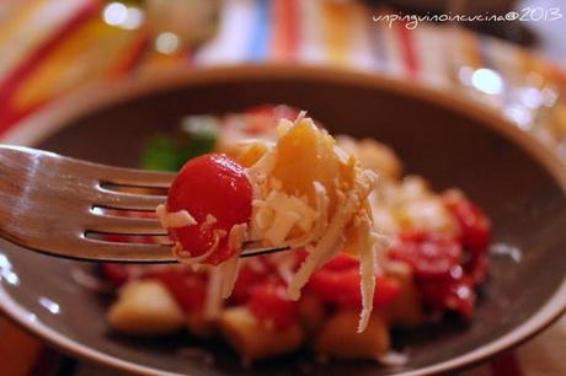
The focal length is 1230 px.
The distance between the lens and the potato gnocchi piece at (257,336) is 368 millimeters.
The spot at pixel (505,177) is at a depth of 429 millimeters.
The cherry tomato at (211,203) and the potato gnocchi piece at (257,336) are 81 millimeters apart.
